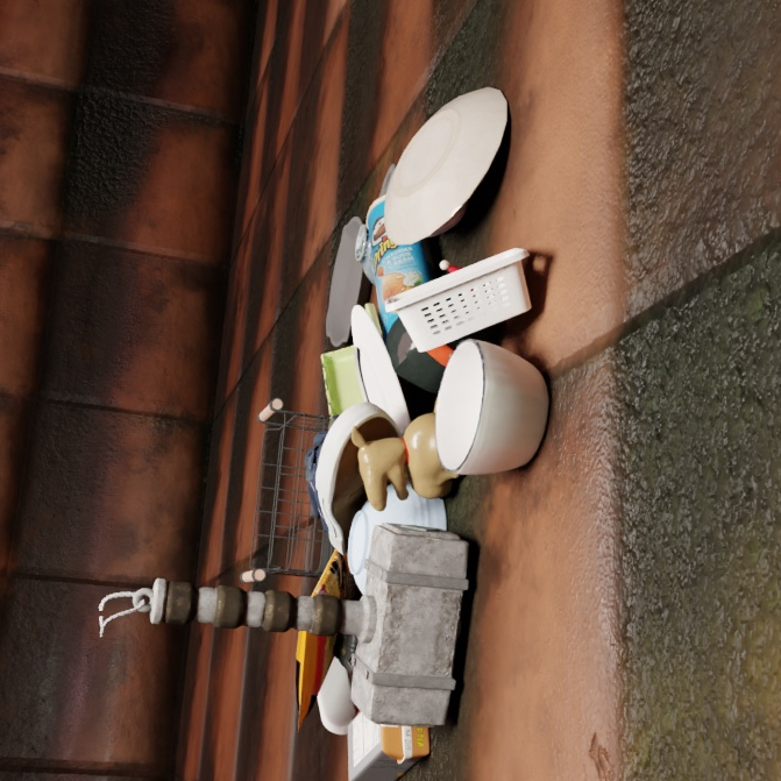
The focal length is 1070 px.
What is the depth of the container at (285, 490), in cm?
145.4
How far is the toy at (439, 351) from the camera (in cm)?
101.2
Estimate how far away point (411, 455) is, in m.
0.996
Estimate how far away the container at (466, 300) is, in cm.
92.9
